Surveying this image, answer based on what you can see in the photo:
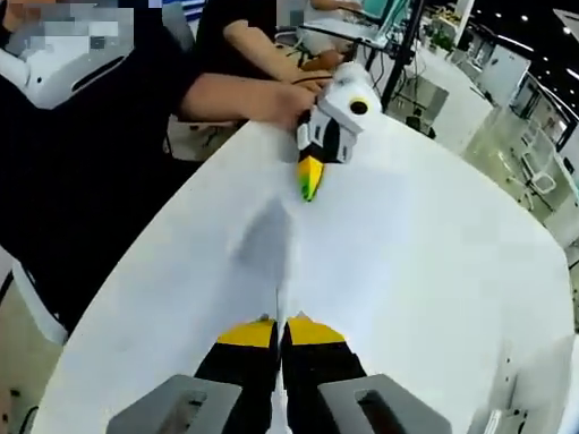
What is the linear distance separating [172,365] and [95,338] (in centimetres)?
9.6

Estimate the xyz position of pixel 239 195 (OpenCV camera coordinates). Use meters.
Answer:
(-0.065, -0.028, 0.306)

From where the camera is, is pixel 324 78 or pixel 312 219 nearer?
pixel 312 219

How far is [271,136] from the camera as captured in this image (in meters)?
0.39

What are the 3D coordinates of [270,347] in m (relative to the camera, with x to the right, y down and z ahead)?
(-0.007, 0.053, 0.086)

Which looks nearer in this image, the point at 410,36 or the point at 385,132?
the point at 385,132

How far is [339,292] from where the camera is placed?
25.4cm

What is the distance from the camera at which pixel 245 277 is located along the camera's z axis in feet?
0.81

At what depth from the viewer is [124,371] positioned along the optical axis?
6.26 inches

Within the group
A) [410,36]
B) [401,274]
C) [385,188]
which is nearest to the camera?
[401,274]

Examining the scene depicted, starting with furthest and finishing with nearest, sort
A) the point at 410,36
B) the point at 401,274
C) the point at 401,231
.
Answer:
1. the point at 410,36
2. the point at 401,231
3. the point at 401,274

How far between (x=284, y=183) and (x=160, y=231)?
0.585 feet

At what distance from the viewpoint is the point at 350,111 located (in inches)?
10.67

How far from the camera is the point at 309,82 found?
41.4 centimetres

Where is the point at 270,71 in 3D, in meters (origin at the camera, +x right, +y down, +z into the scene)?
(-0.043, -0.344, 0.489)

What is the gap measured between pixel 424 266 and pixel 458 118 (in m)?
1.84

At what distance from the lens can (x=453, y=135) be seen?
5.118 ft

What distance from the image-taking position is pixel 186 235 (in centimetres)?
26.0

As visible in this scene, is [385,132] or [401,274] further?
[385,132]

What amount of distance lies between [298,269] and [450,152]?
20.10 inches

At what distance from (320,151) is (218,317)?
21.7cm

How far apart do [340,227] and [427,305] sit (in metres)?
0.16

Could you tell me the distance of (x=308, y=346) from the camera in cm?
8.3
